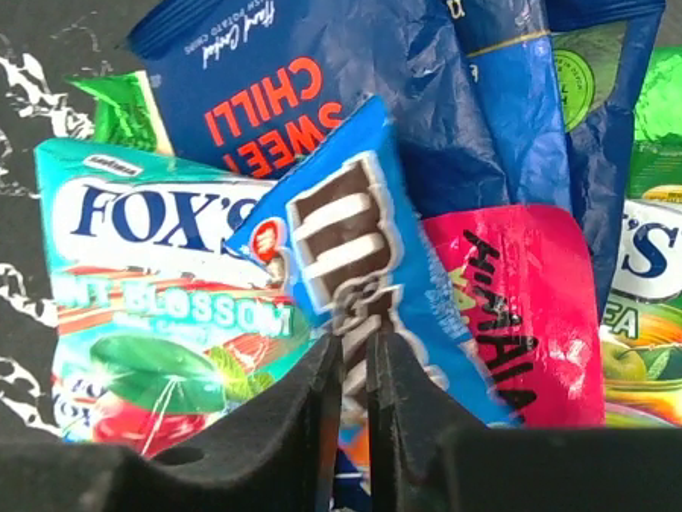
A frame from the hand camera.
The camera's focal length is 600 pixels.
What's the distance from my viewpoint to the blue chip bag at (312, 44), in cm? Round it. 19cm
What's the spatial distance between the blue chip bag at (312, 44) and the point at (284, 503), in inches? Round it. 6in
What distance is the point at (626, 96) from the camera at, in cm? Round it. 18cm
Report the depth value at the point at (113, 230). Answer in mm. 209mm
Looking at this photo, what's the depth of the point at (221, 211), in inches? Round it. 8in
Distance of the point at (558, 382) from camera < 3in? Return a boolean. False
